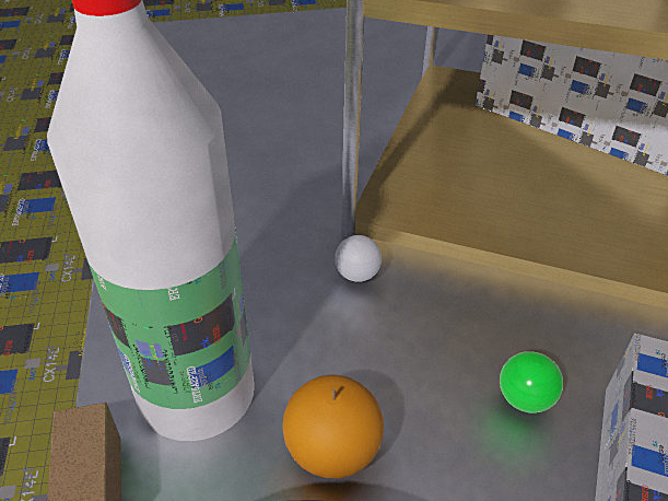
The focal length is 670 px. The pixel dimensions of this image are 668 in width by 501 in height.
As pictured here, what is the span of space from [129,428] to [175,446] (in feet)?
0.13

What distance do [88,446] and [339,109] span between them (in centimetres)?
49.9

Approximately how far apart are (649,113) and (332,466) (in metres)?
0.46

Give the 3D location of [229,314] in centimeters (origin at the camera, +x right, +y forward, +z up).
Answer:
(-6.4, 40.8, -3.9)

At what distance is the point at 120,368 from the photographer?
511mm

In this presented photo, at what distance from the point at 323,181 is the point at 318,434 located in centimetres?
33.2

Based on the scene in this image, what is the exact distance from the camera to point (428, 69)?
822 mm

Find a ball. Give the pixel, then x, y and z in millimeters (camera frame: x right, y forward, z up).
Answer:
(358,258), at (20, 555, -7)

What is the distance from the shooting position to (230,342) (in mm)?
423

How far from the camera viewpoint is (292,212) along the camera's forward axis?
65.0 centimetres

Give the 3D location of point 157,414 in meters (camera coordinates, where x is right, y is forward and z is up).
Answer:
(-0.120, 0.449, -0.111)

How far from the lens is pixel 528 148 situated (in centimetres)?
70.2

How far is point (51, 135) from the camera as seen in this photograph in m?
0.32

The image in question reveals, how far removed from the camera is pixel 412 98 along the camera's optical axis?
772 millimetres

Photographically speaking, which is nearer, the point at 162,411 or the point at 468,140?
the point at 162,411

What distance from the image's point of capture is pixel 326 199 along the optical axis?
66.5 centimetres
